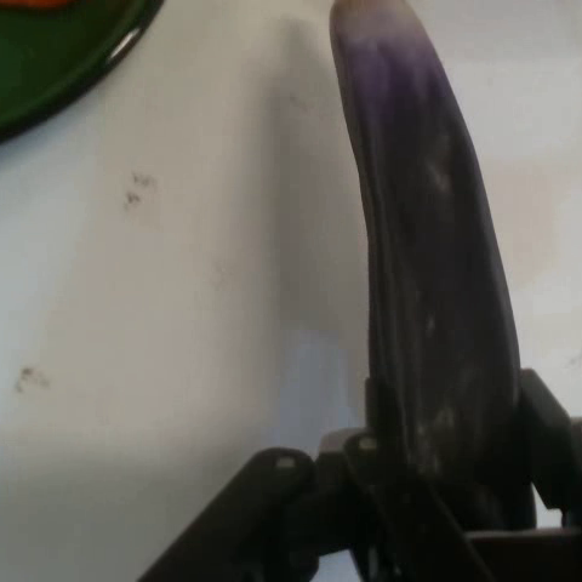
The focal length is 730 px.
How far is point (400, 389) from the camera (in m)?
0.161
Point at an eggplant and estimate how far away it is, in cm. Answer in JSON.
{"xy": [444, 344], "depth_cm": 16.5}
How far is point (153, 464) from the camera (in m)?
0.250
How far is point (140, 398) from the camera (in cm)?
25.2
